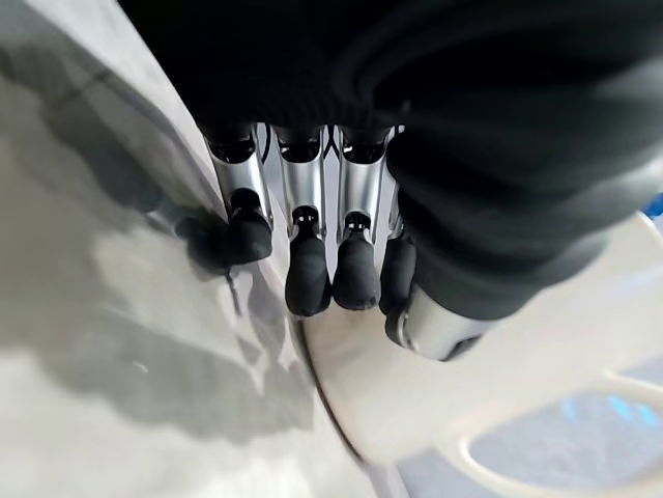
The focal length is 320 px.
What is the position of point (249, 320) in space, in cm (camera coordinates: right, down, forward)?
(-3.8, 2.2, 14.0)

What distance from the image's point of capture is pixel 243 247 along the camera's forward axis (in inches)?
4.71

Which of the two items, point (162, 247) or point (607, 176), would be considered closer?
point (607, 176)

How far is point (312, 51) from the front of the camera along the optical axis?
0.200 feet

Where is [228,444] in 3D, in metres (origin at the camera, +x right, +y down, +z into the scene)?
(-0.031, 0.050, 0.093)

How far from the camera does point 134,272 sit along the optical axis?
0.09 m

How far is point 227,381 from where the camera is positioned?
0.339ft

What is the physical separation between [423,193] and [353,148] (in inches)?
2.52

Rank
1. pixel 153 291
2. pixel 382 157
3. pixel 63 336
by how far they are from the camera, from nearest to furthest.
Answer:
pixel 63 336 < pixel 153 291 < pixel 382 157

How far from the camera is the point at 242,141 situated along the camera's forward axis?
112 mm

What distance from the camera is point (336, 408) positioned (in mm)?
197

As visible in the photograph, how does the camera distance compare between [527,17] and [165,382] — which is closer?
[527,17]

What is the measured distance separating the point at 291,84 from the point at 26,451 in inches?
3.10

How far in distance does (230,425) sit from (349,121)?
91 mm

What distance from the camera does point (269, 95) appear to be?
0.07 meters

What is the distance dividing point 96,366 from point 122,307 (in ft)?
0.06

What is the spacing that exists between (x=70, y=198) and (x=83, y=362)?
3.9 centimetres

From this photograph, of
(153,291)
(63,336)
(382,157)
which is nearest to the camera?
(63,336)

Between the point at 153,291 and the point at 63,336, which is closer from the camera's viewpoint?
the point at 63,336

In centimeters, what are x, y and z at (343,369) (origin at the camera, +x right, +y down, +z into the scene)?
(0.3, 6.1, 19.6)

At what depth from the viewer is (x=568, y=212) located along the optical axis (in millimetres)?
54

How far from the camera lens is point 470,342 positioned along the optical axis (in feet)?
0.33

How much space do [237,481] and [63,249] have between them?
7.3 centimetres
